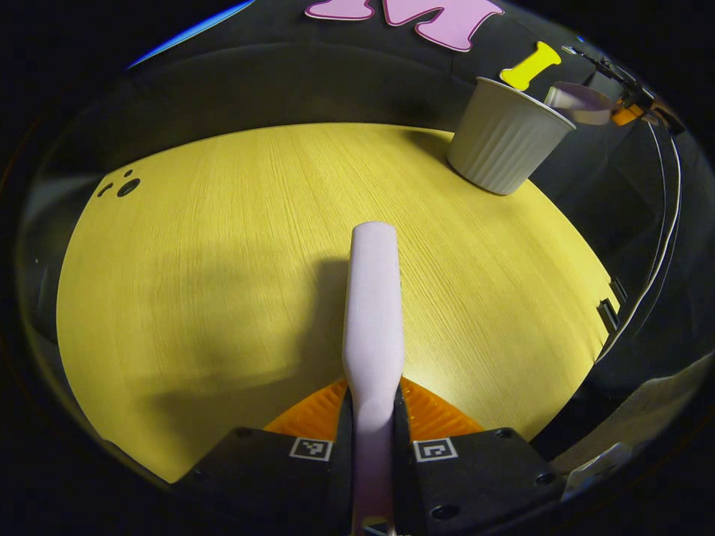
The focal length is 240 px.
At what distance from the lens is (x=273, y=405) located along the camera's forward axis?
15.0cm

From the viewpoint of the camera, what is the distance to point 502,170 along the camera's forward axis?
1.004 ft

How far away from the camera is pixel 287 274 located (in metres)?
0.214

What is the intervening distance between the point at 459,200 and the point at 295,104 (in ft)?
1.124

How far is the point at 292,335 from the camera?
18.6 centimetres

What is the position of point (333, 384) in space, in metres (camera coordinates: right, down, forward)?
(-0.015, 0.078, 0.125)

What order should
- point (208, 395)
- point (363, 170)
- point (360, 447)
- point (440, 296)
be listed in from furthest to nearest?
point (363, 170), point (440, 296), point (208, 395), point (360, 447)

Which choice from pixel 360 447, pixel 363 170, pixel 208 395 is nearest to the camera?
pixel 360 447

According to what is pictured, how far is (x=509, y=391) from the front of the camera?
180 mm

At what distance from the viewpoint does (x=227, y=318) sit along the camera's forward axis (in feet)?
0.597

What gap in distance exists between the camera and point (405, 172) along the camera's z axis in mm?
333

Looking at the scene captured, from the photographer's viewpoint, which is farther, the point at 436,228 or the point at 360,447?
the point at 436,228

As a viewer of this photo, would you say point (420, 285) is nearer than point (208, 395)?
No

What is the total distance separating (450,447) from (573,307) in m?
0.365

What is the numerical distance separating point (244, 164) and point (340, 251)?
218 millimetres

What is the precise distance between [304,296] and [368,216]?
12.9 centimetres

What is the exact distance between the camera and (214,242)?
0.714 feet

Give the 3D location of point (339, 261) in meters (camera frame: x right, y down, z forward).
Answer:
(-0.018, -0.007, 0.230)

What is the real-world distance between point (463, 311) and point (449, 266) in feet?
0.198

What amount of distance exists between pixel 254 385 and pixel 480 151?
1.473 feet

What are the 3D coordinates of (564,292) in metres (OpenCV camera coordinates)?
(0.325, 0.043, 0.268)

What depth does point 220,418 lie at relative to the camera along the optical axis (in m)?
0.134

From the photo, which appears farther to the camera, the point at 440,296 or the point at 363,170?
the point at 363,170
